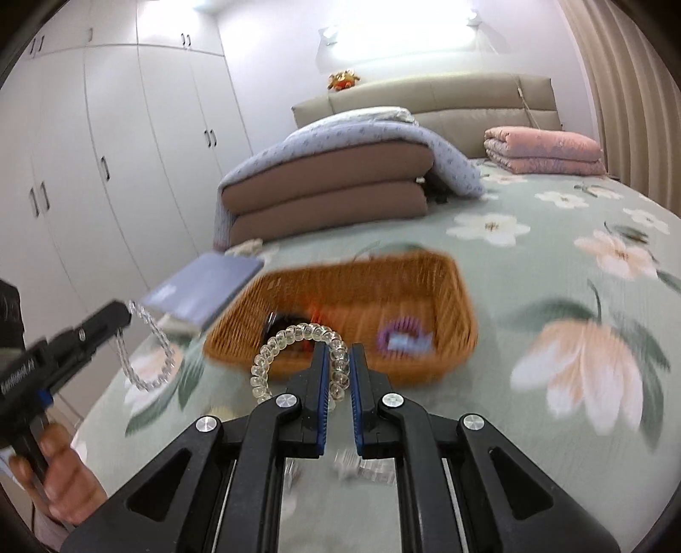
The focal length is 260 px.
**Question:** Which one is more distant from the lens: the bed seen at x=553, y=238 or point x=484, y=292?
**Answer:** The bed seen at x=553, y=238.

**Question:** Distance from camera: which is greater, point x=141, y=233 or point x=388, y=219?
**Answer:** Point x=141, y=233.

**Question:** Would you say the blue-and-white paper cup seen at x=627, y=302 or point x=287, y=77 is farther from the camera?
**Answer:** Blue-and-white paper cup not visible.

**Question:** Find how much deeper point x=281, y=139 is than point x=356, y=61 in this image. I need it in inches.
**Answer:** 17.6 inches.

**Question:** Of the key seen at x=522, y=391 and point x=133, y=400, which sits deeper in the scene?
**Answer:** No key in this image.

